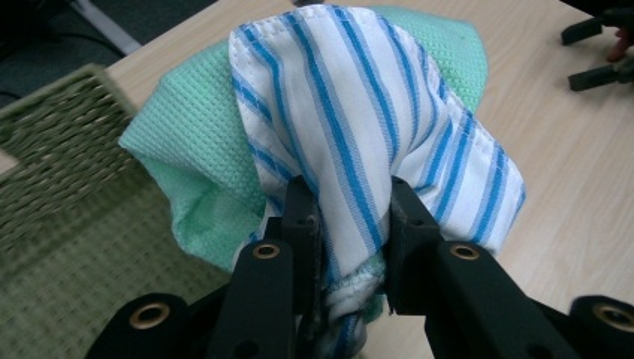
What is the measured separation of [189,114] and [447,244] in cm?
9.0

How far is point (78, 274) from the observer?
0.280 metres

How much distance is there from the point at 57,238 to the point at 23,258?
29mm

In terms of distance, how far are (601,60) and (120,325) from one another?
0.566m

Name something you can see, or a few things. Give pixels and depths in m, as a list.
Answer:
- mint green waffle cloth (186, 135): 0.110 m

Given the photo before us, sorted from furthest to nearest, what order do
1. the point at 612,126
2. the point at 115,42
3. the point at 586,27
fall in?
the point at 115,42 > the point at 586,27 > the point at 612,126

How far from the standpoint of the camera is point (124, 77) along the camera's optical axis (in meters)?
0.383

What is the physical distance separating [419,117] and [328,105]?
0.029m

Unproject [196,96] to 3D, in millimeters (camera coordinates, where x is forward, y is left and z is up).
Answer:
(111, 41, 28)

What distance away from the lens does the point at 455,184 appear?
107 mm

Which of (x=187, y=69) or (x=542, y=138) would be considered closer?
(x=187, y=69)

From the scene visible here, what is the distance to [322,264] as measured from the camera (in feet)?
0.284

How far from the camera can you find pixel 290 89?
3.70 inches

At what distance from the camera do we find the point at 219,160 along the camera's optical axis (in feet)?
0.370

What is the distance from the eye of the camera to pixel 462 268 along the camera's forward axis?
65 millimetres

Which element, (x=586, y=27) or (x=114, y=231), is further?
(x=586, y=27)

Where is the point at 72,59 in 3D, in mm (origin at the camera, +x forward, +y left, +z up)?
(1287, 979, 483)

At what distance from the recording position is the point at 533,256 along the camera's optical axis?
0.300 m
